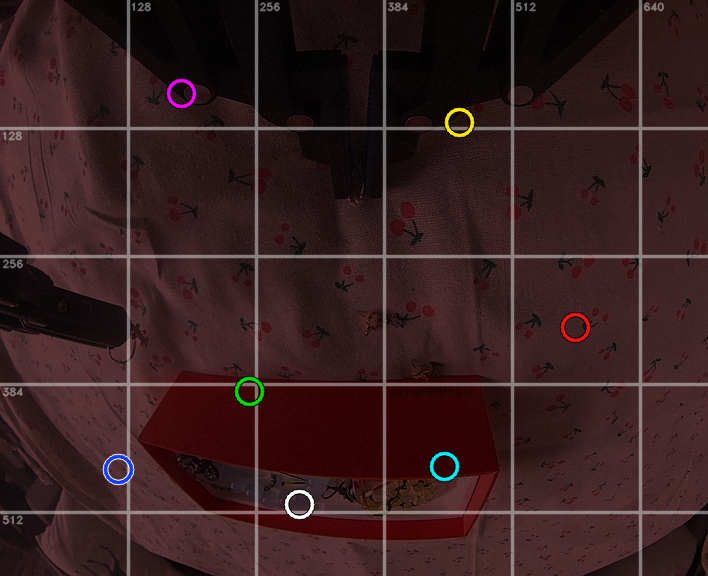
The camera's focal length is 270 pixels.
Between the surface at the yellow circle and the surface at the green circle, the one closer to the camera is the surface at the yellow circle.
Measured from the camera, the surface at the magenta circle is 0.060 m away.
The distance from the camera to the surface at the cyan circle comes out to 0.113 m.
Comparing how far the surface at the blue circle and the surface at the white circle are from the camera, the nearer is the surface at the white circle.
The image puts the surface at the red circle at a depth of 0.127 m.
